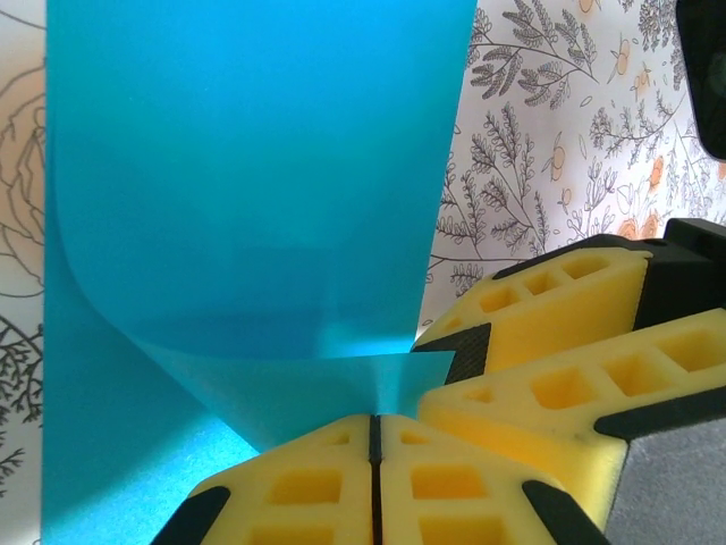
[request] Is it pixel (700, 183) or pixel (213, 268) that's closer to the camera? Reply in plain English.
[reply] Going with pixel (213, 268).
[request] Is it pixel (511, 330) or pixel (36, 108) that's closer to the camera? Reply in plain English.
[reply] Going with pixel (36, 108).
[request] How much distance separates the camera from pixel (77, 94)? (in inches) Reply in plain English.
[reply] About 2.8 inches from the camera.
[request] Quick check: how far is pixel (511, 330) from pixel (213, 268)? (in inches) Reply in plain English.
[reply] About 2.8 inches, straight-line.
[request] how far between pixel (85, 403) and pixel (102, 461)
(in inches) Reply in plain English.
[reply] Looks like 0.5 inches.
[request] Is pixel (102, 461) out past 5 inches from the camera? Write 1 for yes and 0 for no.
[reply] 0
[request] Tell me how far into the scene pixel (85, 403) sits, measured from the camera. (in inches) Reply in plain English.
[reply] Its depth is about 3.2 inches.
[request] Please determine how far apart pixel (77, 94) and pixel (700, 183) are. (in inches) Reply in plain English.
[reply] Roughly 15.9 inches in a straight line.
